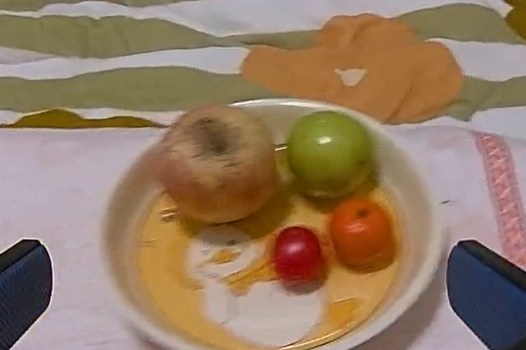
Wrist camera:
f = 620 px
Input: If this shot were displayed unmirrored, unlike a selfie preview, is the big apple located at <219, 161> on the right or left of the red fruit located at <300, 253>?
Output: Left.
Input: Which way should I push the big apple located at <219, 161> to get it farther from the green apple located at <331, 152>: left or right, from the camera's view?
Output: Left.
